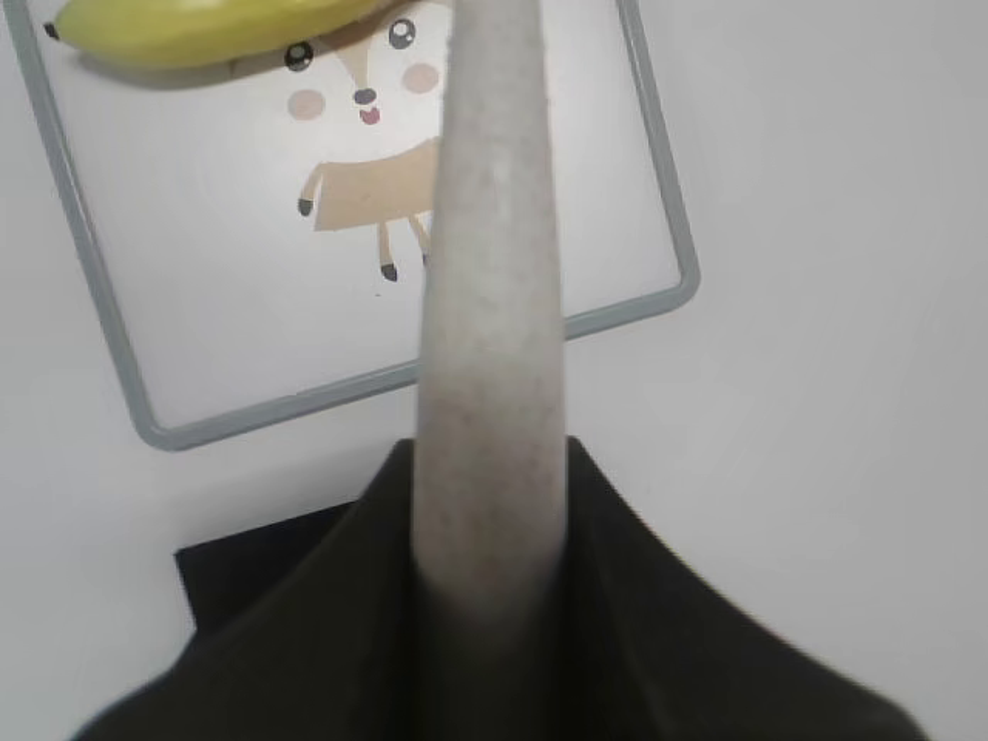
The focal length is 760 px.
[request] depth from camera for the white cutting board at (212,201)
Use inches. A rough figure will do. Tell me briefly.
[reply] Roughly 11 in.
